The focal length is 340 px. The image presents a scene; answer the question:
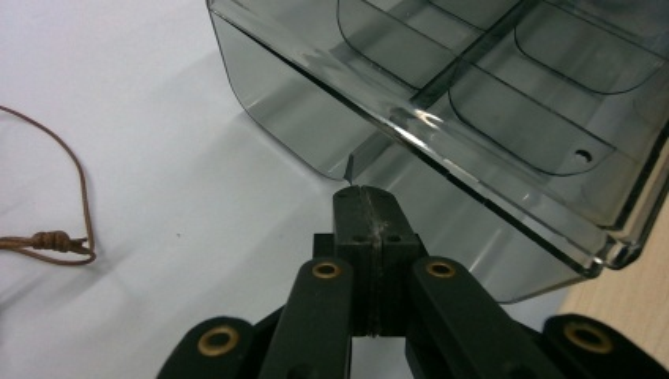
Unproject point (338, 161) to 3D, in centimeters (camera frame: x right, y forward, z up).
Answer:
(0.1, 10.6, 0.9)

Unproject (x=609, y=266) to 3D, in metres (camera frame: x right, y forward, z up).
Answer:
(0.054, 0.067, -0.015)

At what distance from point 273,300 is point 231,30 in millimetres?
81

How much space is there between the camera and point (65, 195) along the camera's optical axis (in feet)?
0.39

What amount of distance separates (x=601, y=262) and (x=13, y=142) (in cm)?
18.8

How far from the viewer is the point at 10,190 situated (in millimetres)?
119

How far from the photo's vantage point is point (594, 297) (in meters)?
0.13

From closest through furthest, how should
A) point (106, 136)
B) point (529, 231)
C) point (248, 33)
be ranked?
point (529, 231) → point (248, 33) → point (106, 136)

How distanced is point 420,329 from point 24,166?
14.6 cm

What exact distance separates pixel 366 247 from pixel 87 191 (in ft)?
0.35

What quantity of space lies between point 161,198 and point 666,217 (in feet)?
0.68

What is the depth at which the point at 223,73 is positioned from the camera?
152 mm

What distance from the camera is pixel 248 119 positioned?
140 mm

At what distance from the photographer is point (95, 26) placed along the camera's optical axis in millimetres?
164

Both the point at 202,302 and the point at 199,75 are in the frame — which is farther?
the point at 199,75

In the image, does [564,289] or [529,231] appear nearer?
[529,231]

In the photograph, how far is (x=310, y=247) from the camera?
4.50 inches

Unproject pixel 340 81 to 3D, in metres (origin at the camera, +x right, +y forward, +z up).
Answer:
(0.001, 0.088, 0.028)

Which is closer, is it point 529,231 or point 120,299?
point 529,231

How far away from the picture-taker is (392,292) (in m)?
0.07

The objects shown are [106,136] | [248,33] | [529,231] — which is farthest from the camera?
[106,136]

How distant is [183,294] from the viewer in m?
0.10
